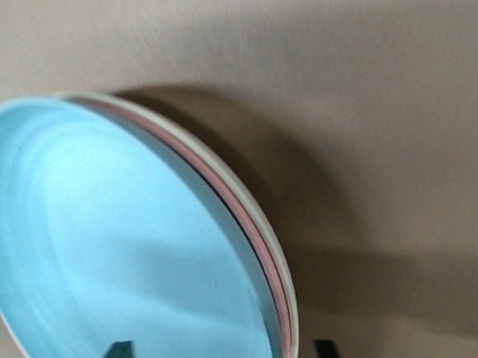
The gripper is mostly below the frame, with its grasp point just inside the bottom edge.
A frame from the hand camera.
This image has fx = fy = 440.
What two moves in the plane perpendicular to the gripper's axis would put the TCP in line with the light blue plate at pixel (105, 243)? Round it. 0.06 metres left and 0.03 metres up
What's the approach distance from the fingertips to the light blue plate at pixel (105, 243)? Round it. approximately 0.06 metres
